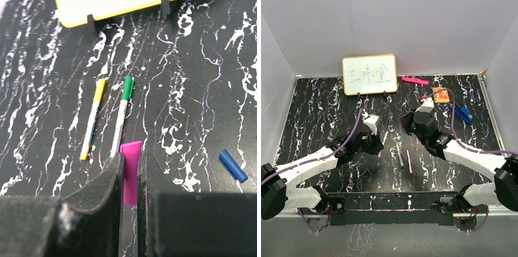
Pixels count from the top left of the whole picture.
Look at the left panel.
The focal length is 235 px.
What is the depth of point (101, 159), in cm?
36.7
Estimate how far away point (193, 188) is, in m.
0.29
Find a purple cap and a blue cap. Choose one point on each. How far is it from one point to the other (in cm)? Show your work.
Purple cap: at (130, 152), depth ≈ 14.4 cm
Blue cap: at (232, 165), depth ≈ 27.3 cm
Gap in the image plane ≈ 11.4 cm
Depth gap = 27.3 - 14.4 = 12.9 cm
Straight-line distance = sqrt(gap in the image plane^2 + depth gap^2) = sqrt(11.4^2 + 12.9^2) = 17.2 cm
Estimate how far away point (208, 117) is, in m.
0.31
